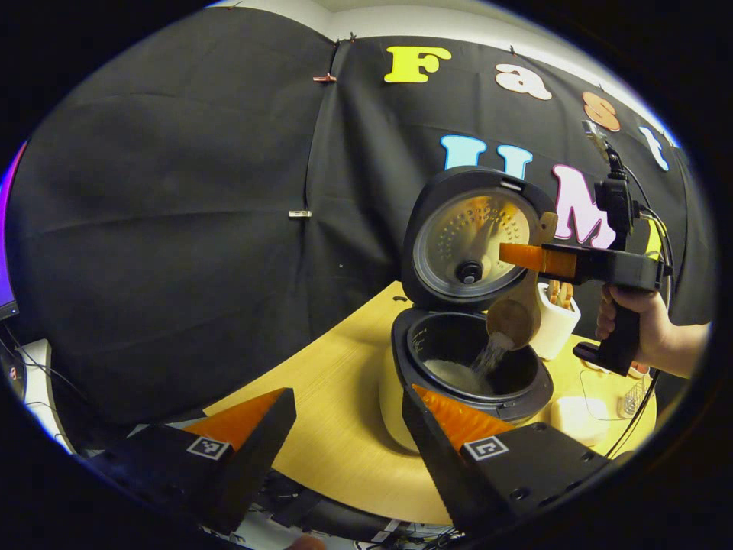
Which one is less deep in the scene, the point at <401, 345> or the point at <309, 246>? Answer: The point at <401, 345> is closer.
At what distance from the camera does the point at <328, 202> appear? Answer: 0.963 metres.
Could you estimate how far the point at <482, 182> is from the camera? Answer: Estimated at 0.265 metres.
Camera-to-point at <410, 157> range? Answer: About 0.838 metres.
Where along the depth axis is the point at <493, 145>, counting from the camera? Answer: Roughly 0.685 metres.
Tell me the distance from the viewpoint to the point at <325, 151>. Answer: Roughly 0.893 metres from the viewpoint.
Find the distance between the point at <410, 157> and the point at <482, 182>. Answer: 0.690 metres
